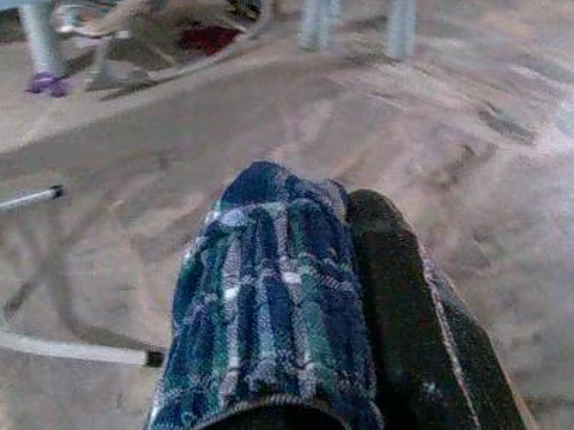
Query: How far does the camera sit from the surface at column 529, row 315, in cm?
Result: approximately 104.1 cm
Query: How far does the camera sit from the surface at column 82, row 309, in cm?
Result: approximately 101.1 cm
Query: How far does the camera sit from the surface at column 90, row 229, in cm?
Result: approximately 114.3 cm
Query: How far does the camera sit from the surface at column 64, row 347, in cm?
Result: approximately 86.8 cm
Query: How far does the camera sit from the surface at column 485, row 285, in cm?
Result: approximately 108.7 cm
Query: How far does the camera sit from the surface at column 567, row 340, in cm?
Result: approximately 100.6 cm
